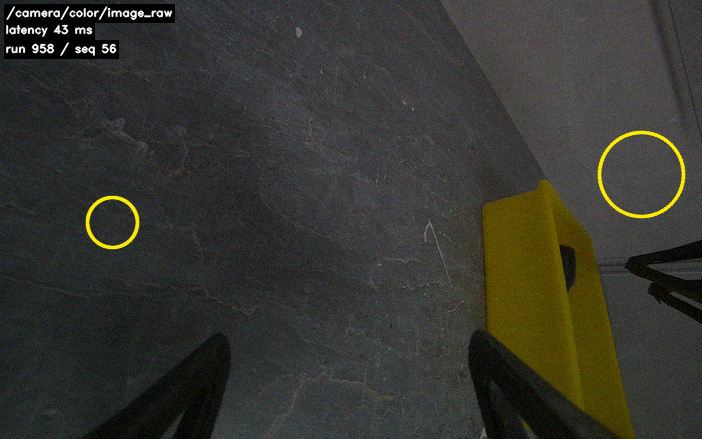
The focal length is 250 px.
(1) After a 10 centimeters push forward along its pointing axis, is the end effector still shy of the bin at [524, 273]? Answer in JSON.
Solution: {"result": true}
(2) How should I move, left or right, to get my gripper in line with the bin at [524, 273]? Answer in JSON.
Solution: {"result": "right"}
